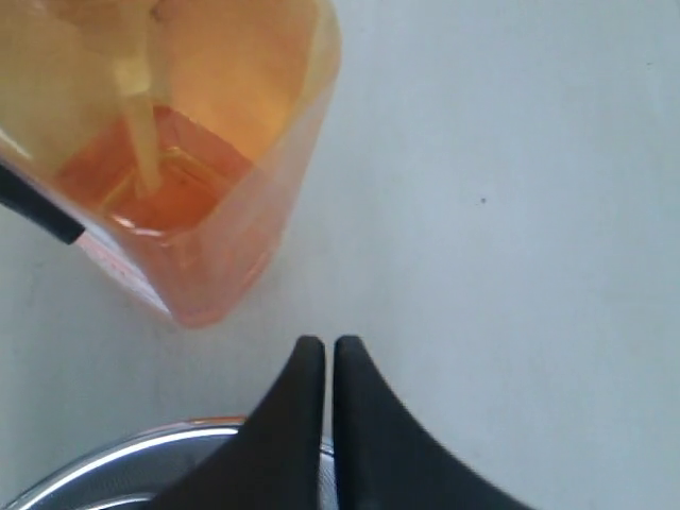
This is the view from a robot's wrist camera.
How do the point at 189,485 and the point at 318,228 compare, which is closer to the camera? The point at 189,485.
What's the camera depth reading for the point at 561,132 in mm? About 349 mm.
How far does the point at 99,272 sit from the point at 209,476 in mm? About 239 mm.
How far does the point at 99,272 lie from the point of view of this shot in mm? About 277 mm.
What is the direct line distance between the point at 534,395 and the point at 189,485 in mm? About 277 mm.
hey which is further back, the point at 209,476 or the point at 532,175 The point at 532,175.
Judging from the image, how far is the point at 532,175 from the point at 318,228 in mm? About 144 mm.
